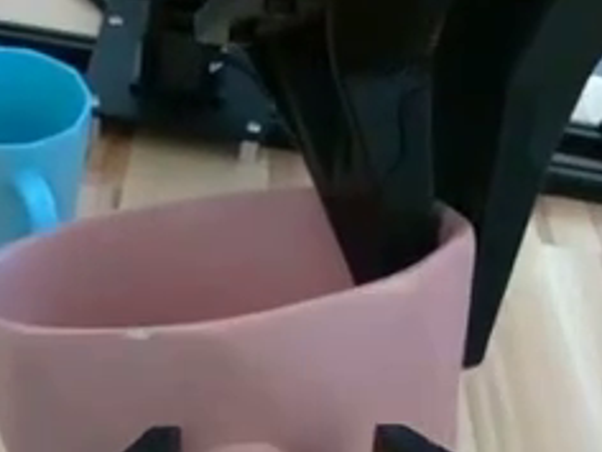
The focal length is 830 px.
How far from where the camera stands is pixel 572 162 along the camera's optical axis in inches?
24.96

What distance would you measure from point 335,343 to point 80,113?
34.3 centimetres

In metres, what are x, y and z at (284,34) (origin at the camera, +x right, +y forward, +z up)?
(-0.004, 0.159, 0.035)

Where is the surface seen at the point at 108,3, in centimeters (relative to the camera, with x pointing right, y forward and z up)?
(-15.0, 64.1, 17.0)

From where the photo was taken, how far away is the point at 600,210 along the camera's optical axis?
622mm

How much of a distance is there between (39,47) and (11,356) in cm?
52.9

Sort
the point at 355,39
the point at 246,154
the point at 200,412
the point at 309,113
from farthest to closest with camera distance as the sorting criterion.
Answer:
1. the point at 246,154
2. the point at 309,113
3. the point at 355,39
4. the point at 200,412

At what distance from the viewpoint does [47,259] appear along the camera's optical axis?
157 mm

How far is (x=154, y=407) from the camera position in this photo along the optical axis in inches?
4.27

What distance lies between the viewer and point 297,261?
17.3 cm

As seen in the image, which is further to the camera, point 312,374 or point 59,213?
point 59,213

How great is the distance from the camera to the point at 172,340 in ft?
0.346

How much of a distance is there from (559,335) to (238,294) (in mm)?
382

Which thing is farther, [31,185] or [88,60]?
[88,60]

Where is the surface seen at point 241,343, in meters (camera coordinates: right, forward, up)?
(-0.008, 0.107, -0.016)

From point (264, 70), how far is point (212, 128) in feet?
1.291

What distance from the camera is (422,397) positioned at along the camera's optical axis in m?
0.124

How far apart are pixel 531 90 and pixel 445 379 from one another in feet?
0.175

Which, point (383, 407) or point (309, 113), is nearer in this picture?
point (383, 407)

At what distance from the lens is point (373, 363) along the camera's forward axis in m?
0.116

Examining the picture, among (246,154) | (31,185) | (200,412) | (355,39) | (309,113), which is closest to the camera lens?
(200,412)

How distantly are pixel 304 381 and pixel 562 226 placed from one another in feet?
1.707

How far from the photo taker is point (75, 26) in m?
0.649
